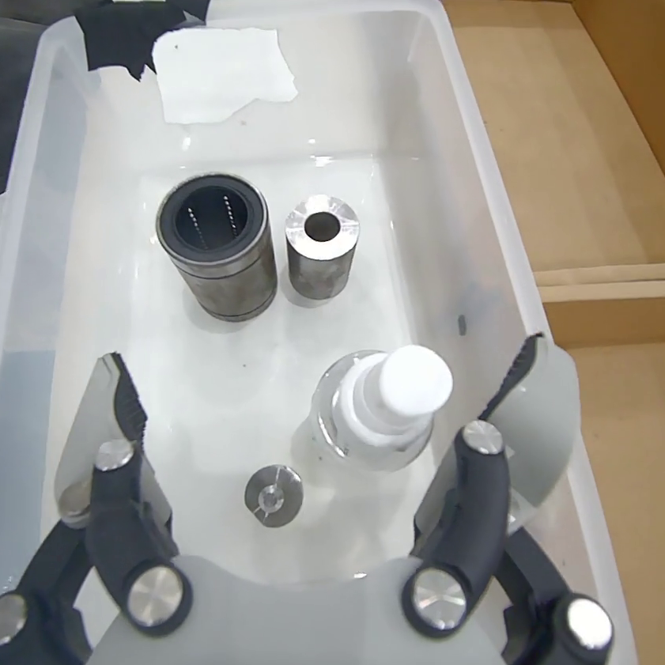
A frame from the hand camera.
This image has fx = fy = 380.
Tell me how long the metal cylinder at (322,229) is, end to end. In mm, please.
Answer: 60
